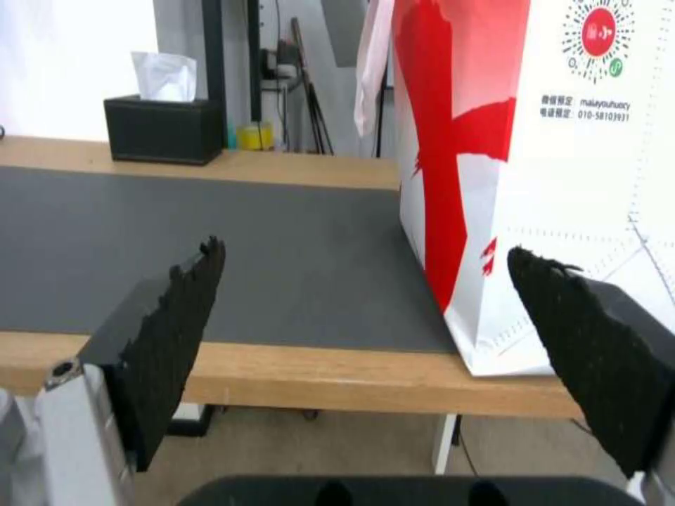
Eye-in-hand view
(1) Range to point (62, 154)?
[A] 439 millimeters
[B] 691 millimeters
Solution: [B] 691 millimeters
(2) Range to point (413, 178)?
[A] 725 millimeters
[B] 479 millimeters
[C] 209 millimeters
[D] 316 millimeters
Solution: [D] 316 millimeters
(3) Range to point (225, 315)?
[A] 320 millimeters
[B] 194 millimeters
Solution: [A] 320 millimeters
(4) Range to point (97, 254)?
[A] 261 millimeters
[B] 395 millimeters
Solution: [B] 395 millimeters
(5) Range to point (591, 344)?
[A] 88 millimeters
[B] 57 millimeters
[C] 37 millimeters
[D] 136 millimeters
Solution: [A] 88 millimeters
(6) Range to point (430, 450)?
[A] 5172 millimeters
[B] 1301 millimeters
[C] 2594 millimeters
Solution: [B] 1301 millimeters
